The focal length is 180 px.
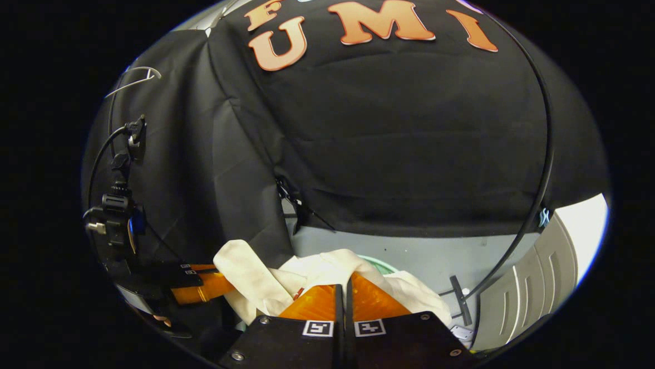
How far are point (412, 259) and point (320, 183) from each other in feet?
2.306

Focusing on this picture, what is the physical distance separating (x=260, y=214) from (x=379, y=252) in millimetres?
697

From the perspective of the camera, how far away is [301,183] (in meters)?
1.029

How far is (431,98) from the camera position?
51.8cm

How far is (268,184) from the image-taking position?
0.930m

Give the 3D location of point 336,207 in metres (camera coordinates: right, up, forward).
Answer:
(0.052, -0.150, 1.039)

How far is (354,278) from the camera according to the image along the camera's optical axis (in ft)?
0.390

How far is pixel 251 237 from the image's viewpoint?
84.7 centimetres

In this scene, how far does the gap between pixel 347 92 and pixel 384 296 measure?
743mm

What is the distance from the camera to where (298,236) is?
1.142 meters

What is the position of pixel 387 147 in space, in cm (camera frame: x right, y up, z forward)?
(25.3, 18.2, 72.0)

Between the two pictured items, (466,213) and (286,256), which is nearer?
(466,213)

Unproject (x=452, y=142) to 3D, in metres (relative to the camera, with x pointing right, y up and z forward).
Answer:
(0.513, 0.203, 0.586)

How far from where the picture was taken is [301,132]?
823 mm

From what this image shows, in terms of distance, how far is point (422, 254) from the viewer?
816 mm

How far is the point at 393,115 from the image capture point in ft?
2.048

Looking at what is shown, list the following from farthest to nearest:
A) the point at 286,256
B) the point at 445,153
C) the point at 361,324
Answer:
the point at 286,256, the point at 445,153, the point at 361,324

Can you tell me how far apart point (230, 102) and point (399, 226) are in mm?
1254

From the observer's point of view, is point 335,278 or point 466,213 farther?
point 466,213

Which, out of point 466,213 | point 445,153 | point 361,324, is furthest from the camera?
point 466,213

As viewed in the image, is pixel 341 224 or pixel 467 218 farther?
pixel 341 224

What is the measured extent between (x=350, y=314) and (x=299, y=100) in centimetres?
84.1

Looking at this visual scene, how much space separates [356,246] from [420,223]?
15.94 inches
